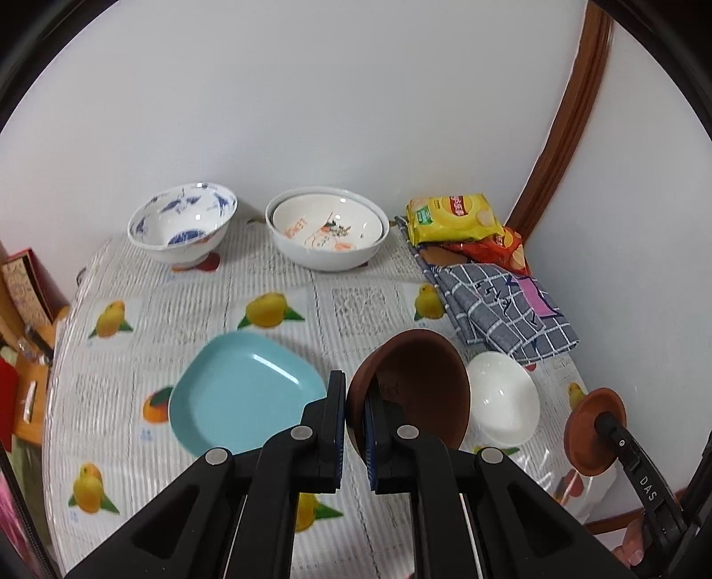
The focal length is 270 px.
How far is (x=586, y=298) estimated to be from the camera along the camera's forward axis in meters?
0.47

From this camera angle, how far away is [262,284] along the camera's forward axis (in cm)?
38.1

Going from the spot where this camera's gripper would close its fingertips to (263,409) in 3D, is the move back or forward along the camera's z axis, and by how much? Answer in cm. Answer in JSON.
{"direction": "forward", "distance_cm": 12.8}

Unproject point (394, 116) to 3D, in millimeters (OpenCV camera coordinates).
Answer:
(77, -343, 395)

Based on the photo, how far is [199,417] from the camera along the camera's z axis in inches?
9.27

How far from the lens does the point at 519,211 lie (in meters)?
0.60

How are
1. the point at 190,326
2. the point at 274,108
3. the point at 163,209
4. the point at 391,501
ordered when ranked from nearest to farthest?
the point at 391,501 → the point at 190,326 → the point at 274,108 → the point at 163,209

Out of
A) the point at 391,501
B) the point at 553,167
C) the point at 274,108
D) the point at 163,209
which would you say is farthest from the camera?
the point at 553,167

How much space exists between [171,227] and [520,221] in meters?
0.81

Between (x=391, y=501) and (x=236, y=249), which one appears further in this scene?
(x=236, y=249)

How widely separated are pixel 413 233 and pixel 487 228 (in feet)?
0.47

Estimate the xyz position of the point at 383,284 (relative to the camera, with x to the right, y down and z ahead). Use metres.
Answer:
(0.050, -0.040, 0.421)

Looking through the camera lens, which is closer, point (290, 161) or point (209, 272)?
point (209, 272)

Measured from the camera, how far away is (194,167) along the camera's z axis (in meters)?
0.37

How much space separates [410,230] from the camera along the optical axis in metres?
0.49

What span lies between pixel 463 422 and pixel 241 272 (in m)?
0.36

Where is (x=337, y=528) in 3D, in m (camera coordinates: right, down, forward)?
(-0.013, 0.214, 0.207)

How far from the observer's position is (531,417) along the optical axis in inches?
10.49

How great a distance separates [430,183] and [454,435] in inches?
21.04

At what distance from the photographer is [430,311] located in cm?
41.4

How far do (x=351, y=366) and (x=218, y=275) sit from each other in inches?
9.34

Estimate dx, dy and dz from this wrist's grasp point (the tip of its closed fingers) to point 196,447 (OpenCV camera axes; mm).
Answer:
(-148, 96, 76)

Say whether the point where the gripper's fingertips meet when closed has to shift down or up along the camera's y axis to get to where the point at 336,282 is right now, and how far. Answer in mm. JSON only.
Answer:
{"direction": "up", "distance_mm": 76}

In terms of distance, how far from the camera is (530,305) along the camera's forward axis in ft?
1.40

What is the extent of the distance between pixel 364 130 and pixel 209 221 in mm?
313

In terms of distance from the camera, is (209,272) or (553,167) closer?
(209,272)

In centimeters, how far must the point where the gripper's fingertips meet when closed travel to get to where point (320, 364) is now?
19.8
